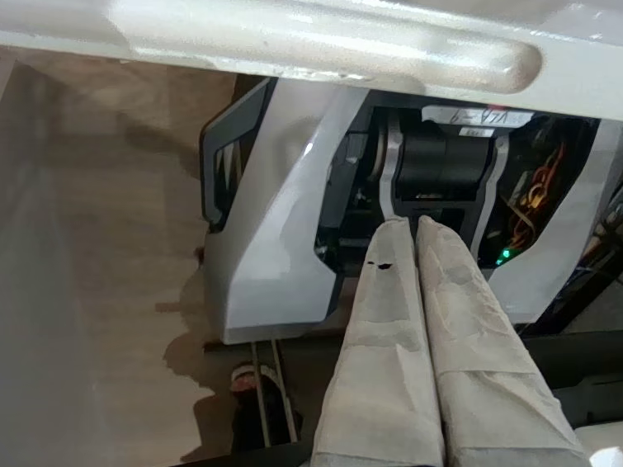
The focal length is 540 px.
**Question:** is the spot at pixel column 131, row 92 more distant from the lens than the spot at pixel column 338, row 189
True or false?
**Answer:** true

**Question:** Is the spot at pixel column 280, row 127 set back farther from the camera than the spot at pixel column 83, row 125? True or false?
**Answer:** false

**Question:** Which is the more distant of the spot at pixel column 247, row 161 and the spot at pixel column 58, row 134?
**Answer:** the spot at pixel column 58, row 134

